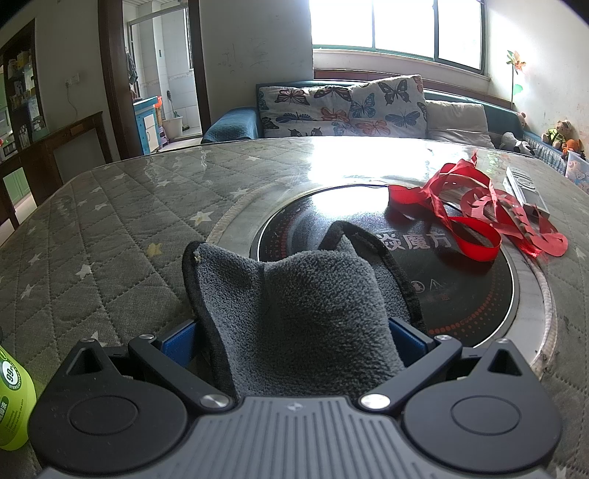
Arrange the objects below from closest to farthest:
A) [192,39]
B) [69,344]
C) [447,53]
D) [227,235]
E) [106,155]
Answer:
[69,344] → [227,235] → [192,39] → [106,155] → [447,53]

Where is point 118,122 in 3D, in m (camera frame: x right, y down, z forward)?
(-1.449, -1.096, 1.724)

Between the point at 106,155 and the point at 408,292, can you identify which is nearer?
the point at 408,292

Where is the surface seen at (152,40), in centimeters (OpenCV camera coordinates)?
(-206.9, -313.0, 266.8)

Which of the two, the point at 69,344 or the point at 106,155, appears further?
the point at 106,155

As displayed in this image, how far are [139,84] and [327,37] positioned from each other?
8.550ft

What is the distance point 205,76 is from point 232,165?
204.7 centimetres

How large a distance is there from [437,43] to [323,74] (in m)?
2.050

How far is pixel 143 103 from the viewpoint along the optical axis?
2519 mm

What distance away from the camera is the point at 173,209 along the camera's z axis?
0.954 feet

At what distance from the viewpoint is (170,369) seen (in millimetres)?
68

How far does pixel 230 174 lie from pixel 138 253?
183mm

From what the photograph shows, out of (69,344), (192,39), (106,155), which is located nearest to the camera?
(69,344)

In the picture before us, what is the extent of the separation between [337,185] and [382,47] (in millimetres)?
3521

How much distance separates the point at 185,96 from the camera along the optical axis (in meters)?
3.353

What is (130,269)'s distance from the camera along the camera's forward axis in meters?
0.210

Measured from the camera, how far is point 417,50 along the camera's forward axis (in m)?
2.579

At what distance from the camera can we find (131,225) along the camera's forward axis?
0.270 meters

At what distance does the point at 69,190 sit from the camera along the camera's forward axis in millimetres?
408

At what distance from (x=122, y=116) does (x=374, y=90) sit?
1.998 meters

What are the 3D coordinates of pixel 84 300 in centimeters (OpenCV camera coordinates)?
(-17.7, 3.8, 18.0)

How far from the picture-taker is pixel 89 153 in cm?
169.1

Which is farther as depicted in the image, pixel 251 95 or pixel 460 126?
pixel 251 95
